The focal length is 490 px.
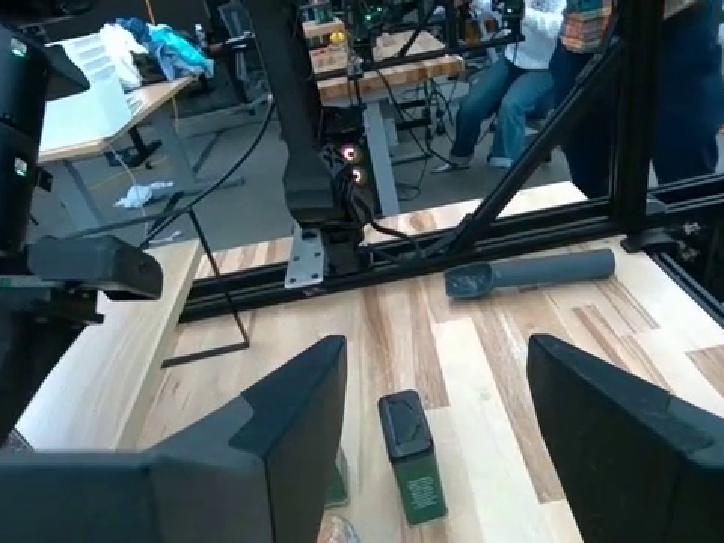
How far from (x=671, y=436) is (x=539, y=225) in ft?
2.06

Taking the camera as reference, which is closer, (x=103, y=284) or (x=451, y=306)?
(x=103, y=284)

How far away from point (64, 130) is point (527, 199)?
207.3cm

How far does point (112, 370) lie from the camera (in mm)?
355

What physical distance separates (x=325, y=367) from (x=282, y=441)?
2.3 cm

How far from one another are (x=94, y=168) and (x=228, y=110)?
4.365ft

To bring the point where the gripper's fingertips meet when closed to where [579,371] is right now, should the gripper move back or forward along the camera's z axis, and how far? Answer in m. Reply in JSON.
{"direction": "back", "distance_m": 0.026}

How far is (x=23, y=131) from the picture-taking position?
0.25 metres

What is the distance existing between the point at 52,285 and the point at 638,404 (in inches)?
8.62

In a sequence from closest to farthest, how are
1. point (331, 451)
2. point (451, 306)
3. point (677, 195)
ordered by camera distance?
point (331, 451)
point (451, 306)
point (677, 195)

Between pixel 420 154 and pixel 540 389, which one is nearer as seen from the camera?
pixel 540 389

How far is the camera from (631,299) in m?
0.51

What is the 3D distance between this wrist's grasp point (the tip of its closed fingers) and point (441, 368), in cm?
39.4

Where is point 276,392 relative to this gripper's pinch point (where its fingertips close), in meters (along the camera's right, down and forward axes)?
(-0.032, -0.001, -0.031)

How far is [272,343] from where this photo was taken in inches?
23.18

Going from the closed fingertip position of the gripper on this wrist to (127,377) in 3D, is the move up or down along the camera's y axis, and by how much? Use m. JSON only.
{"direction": "down", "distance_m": 0.053}

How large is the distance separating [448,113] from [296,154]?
3155mm

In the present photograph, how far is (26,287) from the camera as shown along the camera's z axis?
0.21 metres

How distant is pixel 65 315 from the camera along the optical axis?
0.23 metres

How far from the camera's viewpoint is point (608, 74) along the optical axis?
0.50 meters

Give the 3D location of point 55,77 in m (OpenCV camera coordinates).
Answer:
(-0.169, -0.107, 0.282)

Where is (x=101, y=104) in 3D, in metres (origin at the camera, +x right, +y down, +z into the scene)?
(-1.079, -0.694, 2.115)

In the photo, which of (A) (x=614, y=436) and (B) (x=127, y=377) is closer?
(A) (x=614, y=436)

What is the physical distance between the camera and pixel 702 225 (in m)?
0.61

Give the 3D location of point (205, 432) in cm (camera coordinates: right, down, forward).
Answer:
(-2.0, 2.1, 6.5)

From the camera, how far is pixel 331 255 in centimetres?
63.1

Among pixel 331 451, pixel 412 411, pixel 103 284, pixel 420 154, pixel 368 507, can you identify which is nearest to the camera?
pixel 331 451
